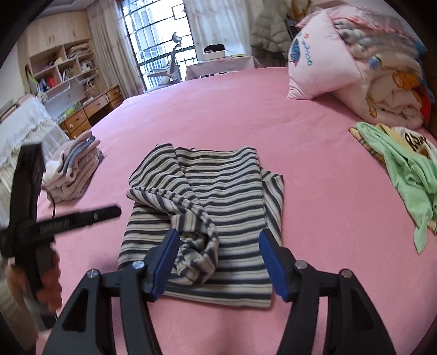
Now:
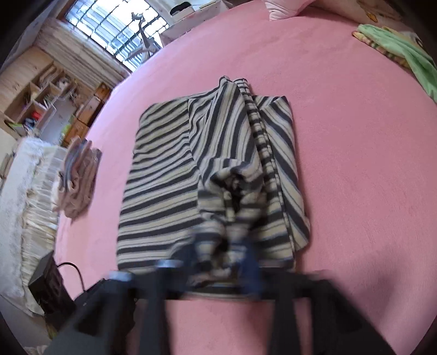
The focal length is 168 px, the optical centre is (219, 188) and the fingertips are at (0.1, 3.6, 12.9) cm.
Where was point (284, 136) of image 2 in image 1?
[276, 204]
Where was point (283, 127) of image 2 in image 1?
[277, 198]
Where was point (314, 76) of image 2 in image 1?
[308, 163]
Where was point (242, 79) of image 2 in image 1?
[254, 149]
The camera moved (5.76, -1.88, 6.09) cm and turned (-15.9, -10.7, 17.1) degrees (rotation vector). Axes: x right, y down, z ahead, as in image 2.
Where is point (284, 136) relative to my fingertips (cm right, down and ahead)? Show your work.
Match in image 1: (276, 204)
Lens distortion: small
Corrected for the turn = (276, 204) rotated by (15.9, 10.7, -17.1) degrees = (311, 132)
Parallax in x = 311 - 284 = 27 px
Pixels from centre = 311 - 219 = 92 px
Depth = (focal length × move right - pixels from centre × move ahead) / parallax = (168 × 5.76 - 92 × 6.09) / 27 = (967.68 - 560.28) / 27 = 407.4 / 27 = 15.1 cm
Right of the camera ≈ 6.4 cm
Down from the camera ≈ -5.1 cm
Offset = (right, down, depth) - fingertips = (6.4, -5.1, 15.1) - (0.1, 3.6, 12.9) = (6.3, -8.7, 2.2) cm
Between the fingers? no
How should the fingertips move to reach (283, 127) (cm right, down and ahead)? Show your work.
Match in image 1: (277, 198)
Lens distortion: too large to triangulate
Depth by eye ≈ 16.2 cm
Right of the camera ≈ 6.9 cm
Down from the camera ≈ -6.4 cm
Offset = (right, down, depth) - fingertips = (6.9, -6.4, 16.2) - (0.1, 3.6, 12.9) = (6.8, -10.0, 3.3) cm
Between the fingers? no
